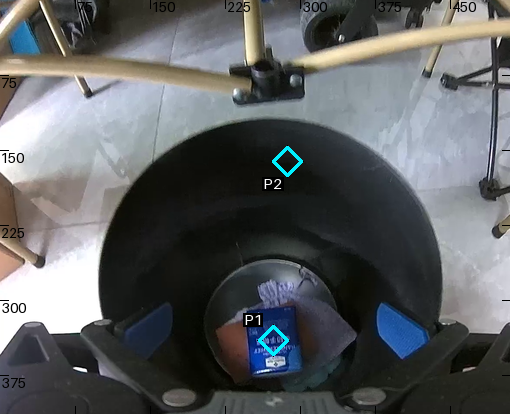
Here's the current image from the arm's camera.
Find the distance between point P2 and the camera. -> 268 mm
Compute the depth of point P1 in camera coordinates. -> 318 mm
